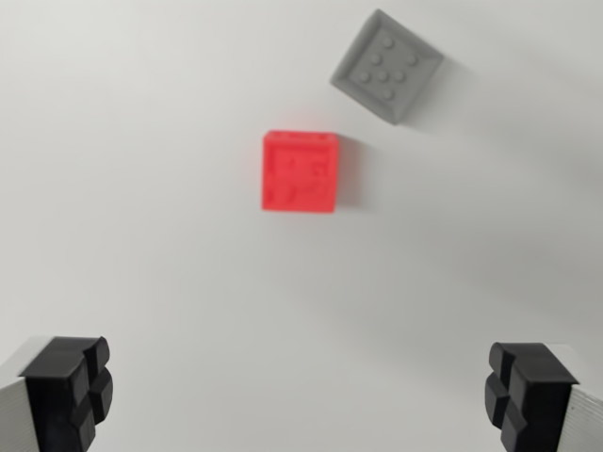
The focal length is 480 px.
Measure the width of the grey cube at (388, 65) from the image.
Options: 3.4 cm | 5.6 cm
5.6 cm
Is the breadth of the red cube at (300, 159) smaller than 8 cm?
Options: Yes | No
Yes
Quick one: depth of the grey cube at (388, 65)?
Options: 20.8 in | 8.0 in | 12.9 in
12.9 in
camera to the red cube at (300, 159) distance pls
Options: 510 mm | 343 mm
343 mm
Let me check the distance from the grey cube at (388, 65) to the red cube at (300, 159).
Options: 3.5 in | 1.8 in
3.5 in
